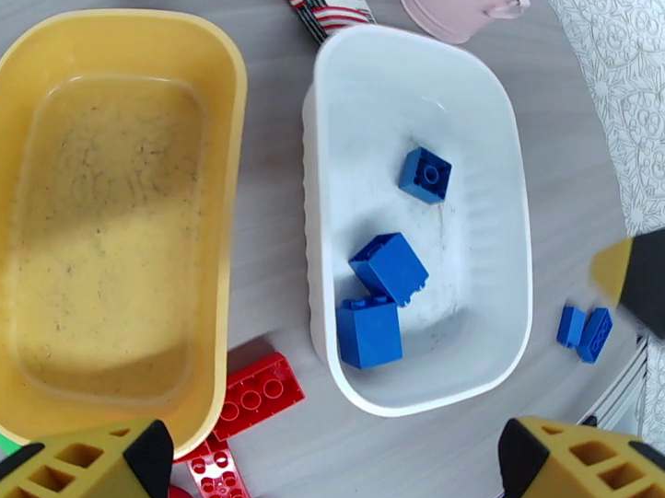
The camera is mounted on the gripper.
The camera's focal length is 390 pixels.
Compute the x-y correction (gripper frame, no approach) needed to point the gripper at the yellow tray located at (227, 178). Left 49 millimeters, up 37 millimeters
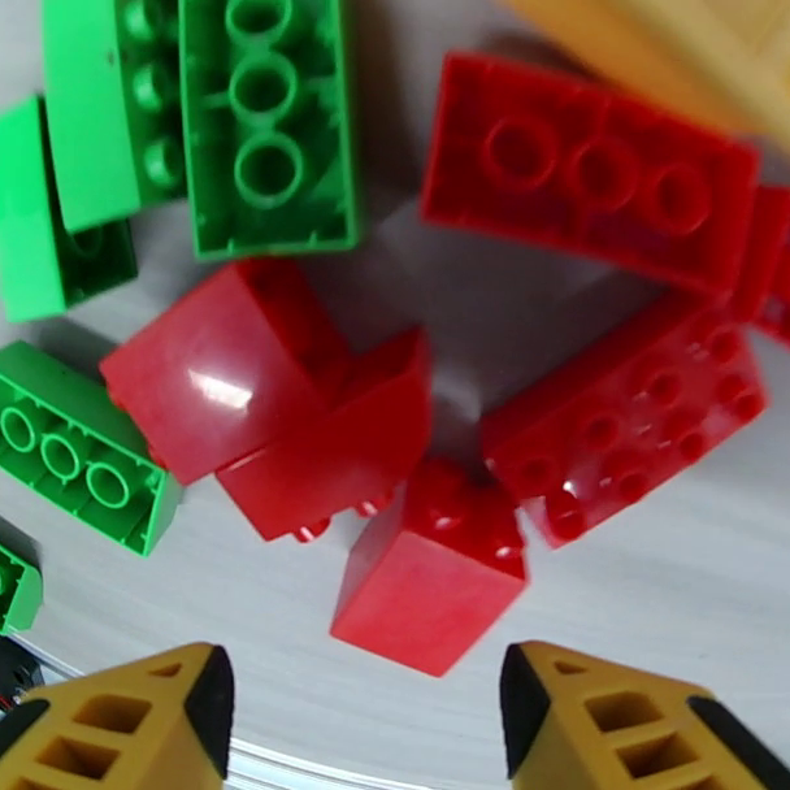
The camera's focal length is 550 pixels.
Compute the x-y correction (gripper frame, no approach) needed to point the gripper at the small red studded plastic bricks. Right 8 millimeters, up 2 millimeters
